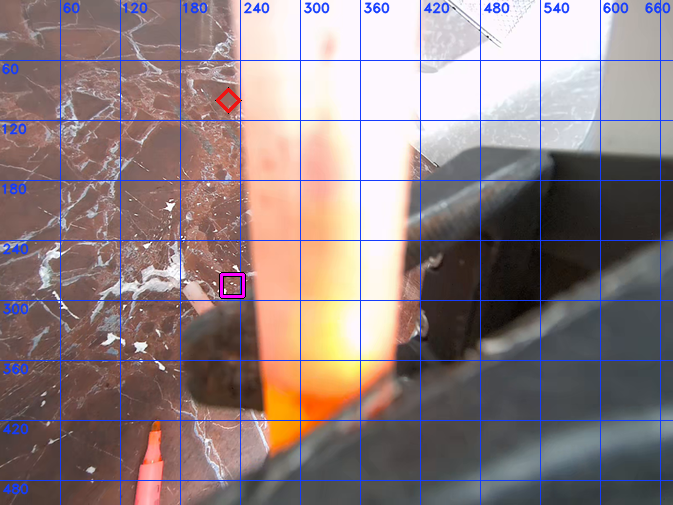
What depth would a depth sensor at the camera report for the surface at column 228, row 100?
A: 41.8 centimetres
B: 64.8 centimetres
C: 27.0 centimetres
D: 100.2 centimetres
A
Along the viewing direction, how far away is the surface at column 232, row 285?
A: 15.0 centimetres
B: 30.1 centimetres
B
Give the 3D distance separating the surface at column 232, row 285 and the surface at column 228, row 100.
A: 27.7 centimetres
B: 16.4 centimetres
A
